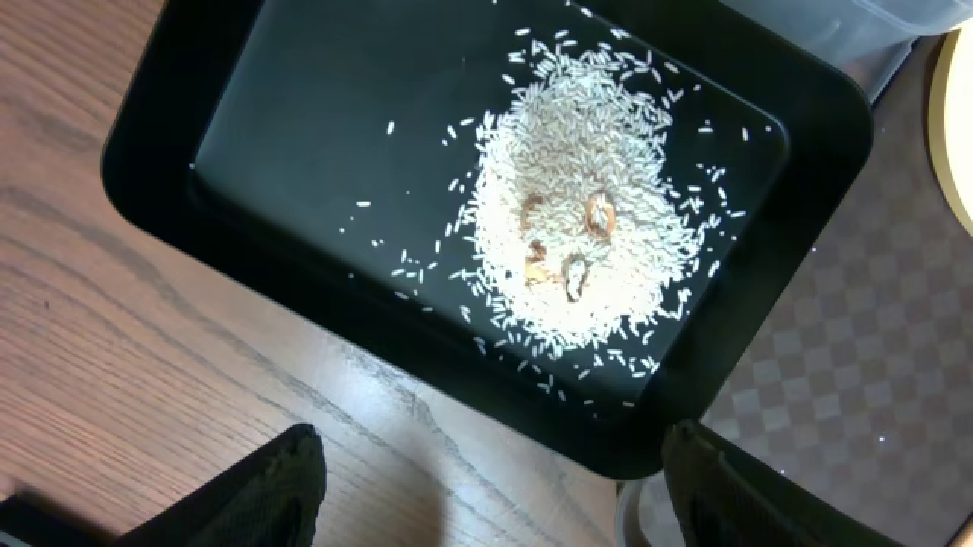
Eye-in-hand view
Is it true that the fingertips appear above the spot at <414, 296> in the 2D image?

no

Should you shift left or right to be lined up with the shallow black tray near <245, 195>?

left

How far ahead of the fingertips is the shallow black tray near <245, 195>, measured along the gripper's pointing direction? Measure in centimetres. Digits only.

16.3

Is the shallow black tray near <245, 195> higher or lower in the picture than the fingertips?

higher

